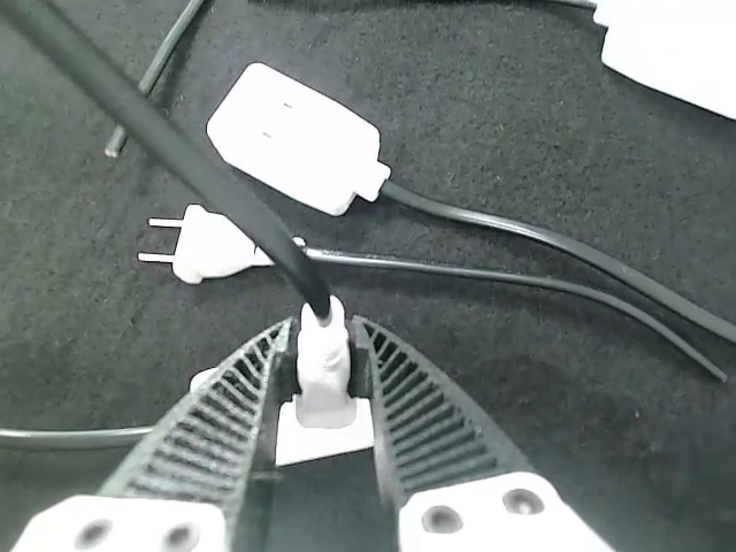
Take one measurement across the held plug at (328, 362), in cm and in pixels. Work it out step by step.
Physical span ~ 1.2 cm
Edge pixels: (297, 366), (349, 360)
Apparent span = sqrt((349 - 297)**2 + (366 - 360)**2) = 52 px
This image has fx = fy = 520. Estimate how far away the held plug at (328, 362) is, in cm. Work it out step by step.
Depth = focal length * physical span / apparent span = 520 * 1.2 / 52 = 12.0 cm
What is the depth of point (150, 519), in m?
0.072
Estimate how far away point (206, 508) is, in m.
0.074
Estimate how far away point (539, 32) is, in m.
0.175
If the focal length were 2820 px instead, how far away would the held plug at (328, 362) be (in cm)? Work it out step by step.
Depth = focal length * physical span / apparent span = 2820 * 1.2 / 52 = 65.1 cm
